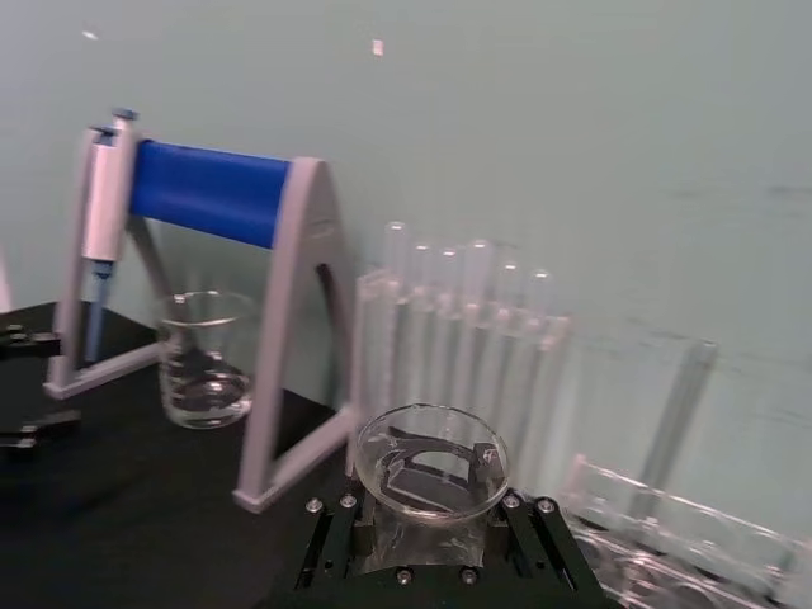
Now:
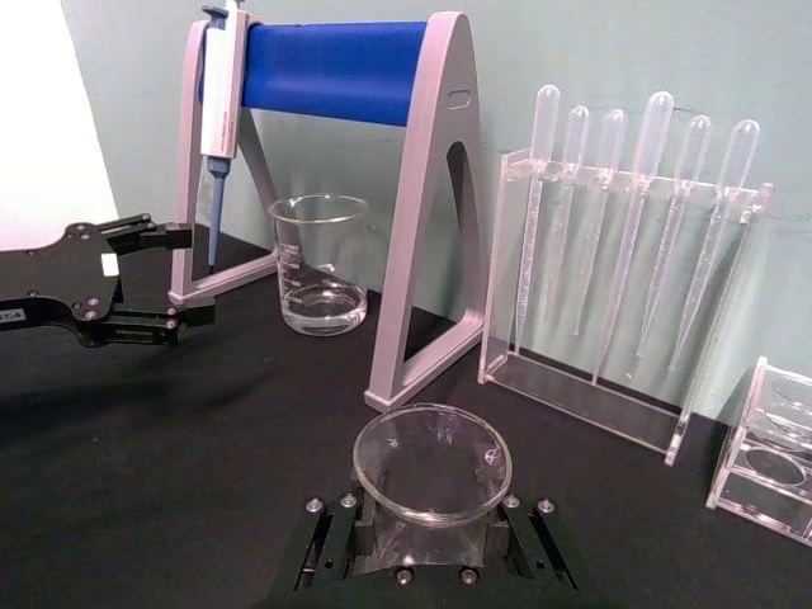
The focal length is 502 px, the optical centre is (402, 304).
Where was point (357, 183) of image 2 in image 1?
[246, 279]
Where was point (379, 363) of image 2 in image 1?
[248, 464]
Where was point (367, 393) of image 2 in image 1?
[235, 493]
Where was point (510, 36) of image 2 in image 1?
[374, 170]
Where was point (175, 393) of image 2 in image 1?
[36, 499]
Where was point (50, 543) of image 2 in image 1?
out of view
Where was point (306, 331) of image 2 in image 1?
[188, 424]
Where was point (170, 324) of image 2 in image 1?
[28, 442]
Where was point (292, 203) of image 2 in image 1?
[180, 299]
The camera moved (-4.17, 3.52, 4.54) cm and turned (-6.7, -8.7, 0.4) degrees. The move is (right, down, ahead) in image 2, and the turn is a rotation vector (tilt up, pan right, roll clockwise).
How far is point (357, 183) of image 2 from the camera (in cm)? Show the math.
In image 1: (246, 279)
Lens distortion: small
Without the rotation = (246, 279) rotated by (6.7, 8.7, -0.4) degrees = (325, 222)
Shift in y = 222 - 183 = 39 px
Pixels from centre = 222 - 304 = -82 px
Depth = (focal length * move down - pixels from centre * move ahead) / shift = (502 * 3.52 - (-82) * 4.54) / 39 = (1767.04 - (-372.28)) / 39 = 2139.32 / 39 = 54.9 cm
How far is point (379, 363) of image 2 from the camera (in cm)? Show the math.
In image 1: (248, 464)
Lens distortion: small
Without the rotation = (248, 464) rotated by (6.7, 8.7, -0.4) degrees = (332, 398)
Shift in x = 332 - 379 = -47 px
Pixels from centre = 332 - 402 = -70 px
Depth = (focal length * move right - pixels from centre * move ahead) / shift = (502 * (-4.17) - (-70) * 4.54) / (-47) = (-2093.34 - (-317.8)) / (-47) = -1775.54 / (-47) = 37.8 cm
